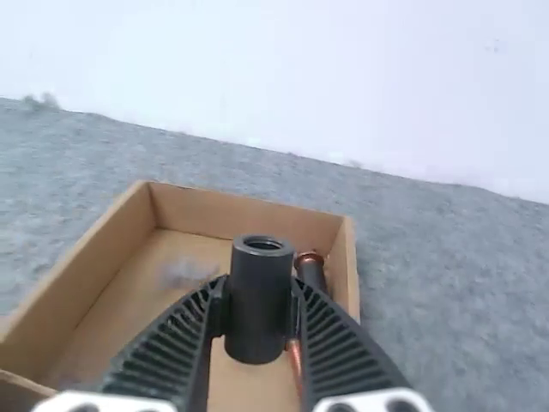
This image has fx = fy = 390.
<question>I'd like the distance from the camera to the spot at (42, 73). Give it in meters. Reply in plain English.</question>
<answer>That's 0.448 metres.</answer>
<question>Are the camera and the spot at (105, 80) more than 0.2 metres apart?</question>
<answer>Yes.</answer>
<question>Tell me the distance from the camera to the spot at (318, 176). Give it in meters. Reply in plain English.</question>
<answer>About 0.395 metres from the camera.</answer>
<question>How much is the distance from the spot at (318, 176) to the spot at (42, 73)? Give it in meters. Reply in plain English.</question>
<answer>0.339 metres</answer>
